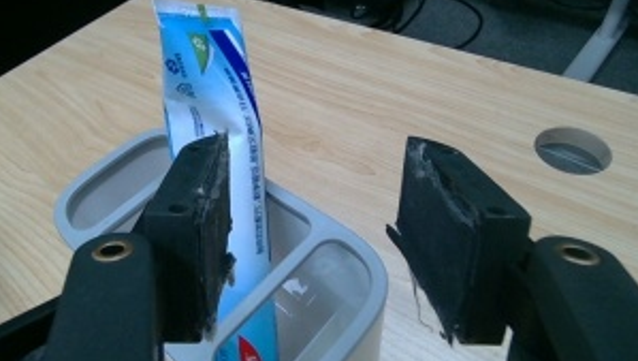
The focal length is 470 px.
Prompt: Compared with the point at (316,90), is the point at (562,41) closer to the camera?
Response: No

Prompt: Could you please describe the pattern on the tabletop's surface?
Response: The tabletop has a light wood-grain pattern.

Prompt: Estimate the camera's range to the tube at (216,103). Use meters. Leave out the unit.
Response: 0.174

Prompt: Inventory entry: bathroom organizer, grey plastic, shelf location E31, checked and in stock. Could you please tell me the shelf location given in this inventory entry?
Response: The shelf location given is E31.

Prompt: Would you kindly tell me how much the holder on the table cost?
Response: Sorry, the photo can't show that.

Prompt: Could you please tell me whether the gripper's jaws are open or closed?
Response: The gripper's jaws are open, with a gap between them.

